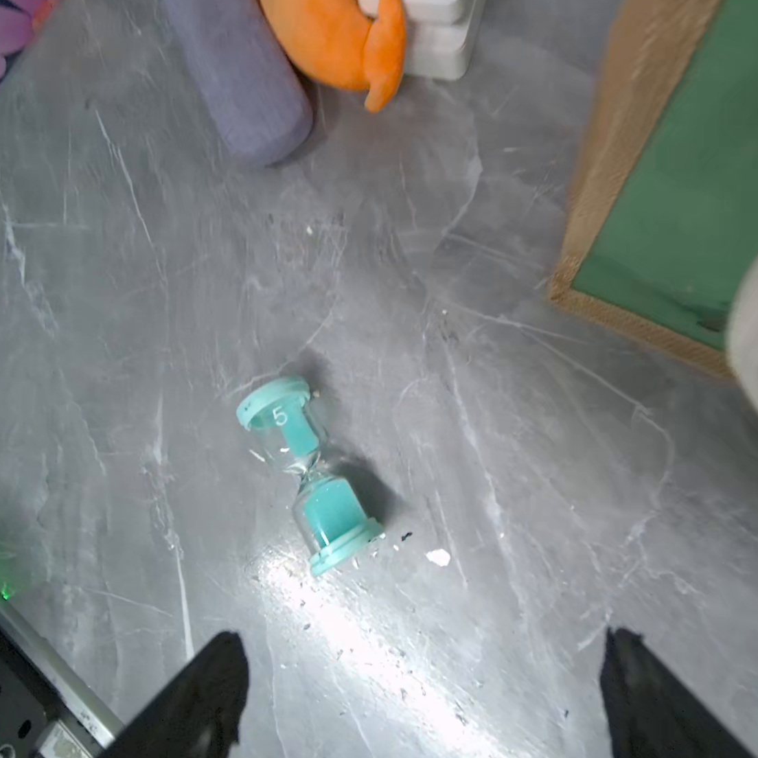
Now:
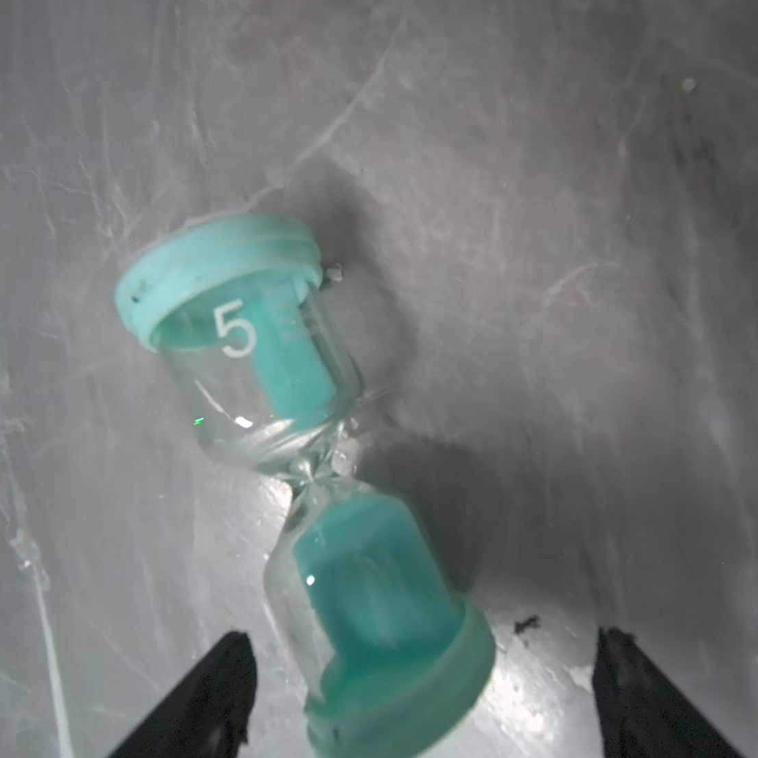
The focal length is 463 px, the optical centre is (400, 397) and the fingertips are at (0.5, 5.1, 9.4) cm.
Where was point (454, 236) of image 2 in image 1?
[363, 374]
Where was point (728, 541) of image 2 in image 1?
[481, 485]
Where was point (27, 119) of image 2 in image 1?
[181, 342]
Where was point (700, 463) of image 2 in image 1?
[467, 454]
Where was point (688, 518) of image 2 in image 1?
[465, 477]
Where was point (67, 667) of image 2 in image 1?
[191, 598]
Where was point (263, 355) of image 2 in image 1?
[289, 425]
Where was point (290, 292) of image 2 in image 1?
[298, 402]
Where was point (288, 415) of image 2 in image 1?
[297, 447]
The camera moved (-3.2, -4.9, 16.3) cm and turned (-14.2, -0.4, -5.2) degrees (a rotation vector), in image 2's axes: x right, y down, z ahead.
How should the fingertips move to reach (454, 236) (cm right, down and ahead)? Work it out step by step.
In image 1: (363, 374)
Lens distortion: small
With the camera's turn undone = (363, 374) rotated by (14.2, 0.4, 5.2) degrees = (372, 252)
Parallax in x = 372 - 454 = -82 px
Pixels from centre = 372 - 400 = -28 px
Depth = (focal length * move right - pixels from centre * move ahead) / parallax = (463 * (-3.2) - (-28) * 16.3) / (-82) = (-1481.6 - (-456.4)) / (-82) = -1025.2 / (-82) = 12.5 cm
Right of the camera ≈ 1.4 cm
Down from the camera ≈ -4.0 cm
Offset = (right, down, depth) - fingertips = (1.4, -4.0, 12.5) - (0.5, 5.1, 9.4) = (0.9, -9.1, 3.1) cm
Between the fingers? no
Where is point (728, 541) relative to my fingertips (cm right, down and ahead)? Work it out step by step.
In image 1: (481, 485)
Lens distortion: small
With the camera's turn undone = (481, 485) rotated by (14.2, 0.4, 5.2) degrees = (480, 376)
Parallax in x = 480 - 728 = -248 px
Pixels from centre = 480 - 400 = 80 px
Depth = (focal length * move right - pixels from centre * move ahead) / parallax = (463 * (-3.2) - 80 * 16.3) / (-248) = (-1481.6 - 1304) / (-248) = -2785.6 / (-248) = 11.2 cm
Right of the camera ≈ 7.9 cm
Down from the camera ≈ 3.3 cm
Offset = (right, down, depth) - fingertips = (7.9, 3.3, 11.2) - (0.5, 5.1, 9.4) = (7.4, -1.8, 1.8) cm
Between the fingers? no
